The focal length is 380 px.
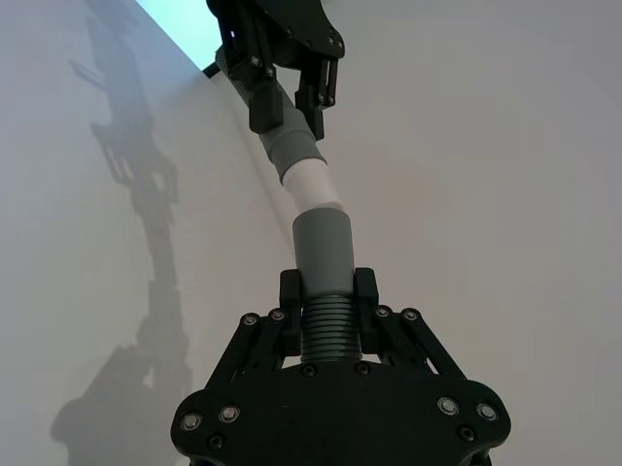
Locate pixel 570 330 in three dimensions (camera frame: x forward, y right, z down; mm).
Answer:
(506, 346, 131)

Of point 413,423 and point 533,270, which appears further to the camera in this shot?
point 533,270

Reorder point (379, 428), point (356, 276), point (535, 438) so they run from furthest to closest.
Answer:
1. point (535, 438)
2. point (356, 276)
3. point (379, 428)

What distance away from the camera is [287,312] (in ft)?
0.518

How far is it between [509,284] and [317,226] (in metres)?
0.470

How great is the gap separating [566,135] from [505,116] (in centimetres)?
9.4

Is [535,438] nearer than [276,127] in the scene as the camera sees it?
No

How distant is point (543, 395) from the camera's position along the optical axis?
492 mm

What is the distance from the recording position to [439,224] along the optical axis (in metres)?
0.606

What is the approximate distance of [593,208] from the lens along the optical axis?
1.791 feet

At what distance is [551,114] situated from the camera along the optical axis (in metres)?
0.606

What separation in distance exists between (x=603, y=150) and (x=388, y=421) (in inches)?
25.47

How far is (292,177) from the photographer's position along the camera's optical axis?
0.196 meters

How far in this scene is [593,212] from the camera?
0.544m

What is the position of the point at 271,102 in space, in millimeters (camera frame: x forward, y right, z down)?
(193, -21, -66)

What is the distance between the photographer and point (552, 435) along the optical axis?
477 millimetres

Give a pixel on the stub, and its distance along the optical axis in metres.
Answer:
(313, 184), 0.190 metres

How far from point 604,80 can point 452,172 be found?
0.888ft
